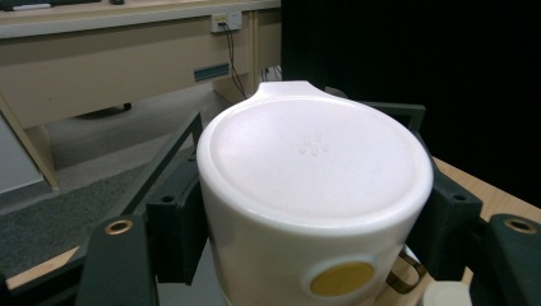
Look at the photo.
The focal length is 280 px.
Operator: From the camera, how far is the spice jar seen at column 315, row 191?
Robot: From the lens, the spice jar seen at column 315, row 191 is about 2.3 in away.
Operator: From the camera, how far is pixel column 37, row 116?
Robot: From the lens, pixel column 37, row 116 is about 51.2 in away.
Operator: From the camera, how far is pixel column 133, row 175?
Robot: From the lens, pixel column 133, row 175 is about 62.2 in away.
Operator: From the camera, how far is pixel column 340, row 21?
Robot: From the lens, pixel column 340, row 21 is about 48.4 in away.
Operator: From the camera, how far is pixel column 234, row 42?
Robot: From the lens, pixel column 234, row 42 is about 64.6 in away.
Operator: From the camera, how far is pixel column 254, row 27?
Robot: From the lens, pixel column 254, row 27 is about 64.3 in away.
